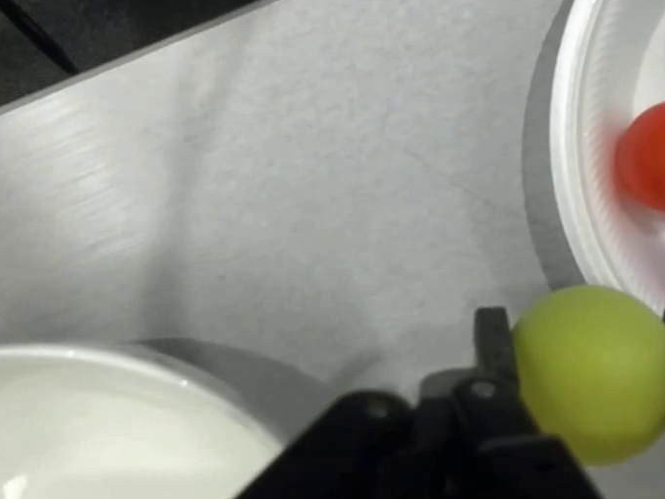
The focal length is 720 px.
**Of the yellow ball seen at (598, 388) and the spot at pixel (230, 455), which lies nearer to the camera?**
yellow ball seen at (598, 388)

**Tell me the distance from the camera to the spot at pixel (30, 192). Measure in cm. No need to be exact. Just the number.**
27

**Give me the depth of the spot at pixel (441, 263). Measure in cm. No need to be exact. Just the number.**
27

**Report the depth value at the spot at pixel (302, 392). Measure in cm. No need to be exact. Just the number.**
28

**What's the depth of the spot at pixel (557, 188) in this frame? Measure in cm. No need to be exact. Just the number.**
24

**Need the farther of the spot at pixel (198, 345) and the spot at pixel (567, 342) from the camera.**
spot at pixel (198, 345)

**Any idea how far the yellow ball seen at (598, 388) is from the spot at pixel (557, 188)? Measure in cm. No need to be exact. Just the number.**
12

